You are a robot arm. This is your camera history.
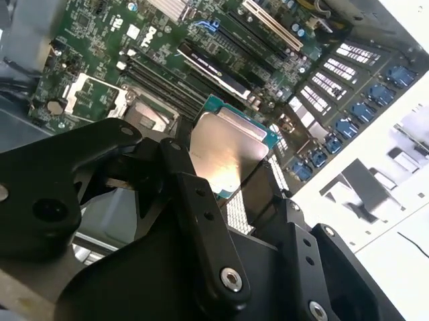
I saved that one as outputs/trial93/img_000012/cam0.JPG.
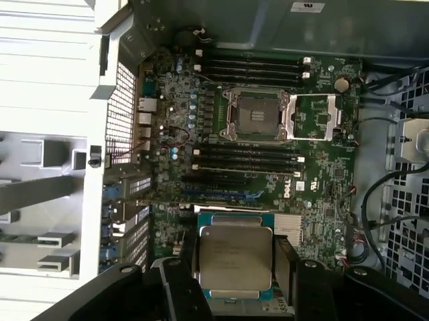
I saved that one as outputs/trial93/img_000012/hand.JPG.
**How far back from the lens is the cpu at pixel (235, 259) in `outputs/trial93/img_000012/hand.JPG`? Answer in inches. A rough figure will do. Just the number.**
6

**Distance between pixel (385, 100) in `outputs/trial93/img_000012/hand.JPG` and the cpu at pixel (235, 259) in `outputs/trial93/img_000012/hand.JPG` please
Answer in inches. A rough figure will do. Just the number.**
14

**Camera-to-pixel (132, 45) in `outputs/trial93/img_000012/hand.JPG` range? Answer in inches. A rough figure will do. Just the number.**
11

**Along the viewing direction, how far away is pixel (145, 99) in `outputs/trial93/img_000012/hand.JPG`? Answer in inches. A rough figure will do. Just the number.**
13

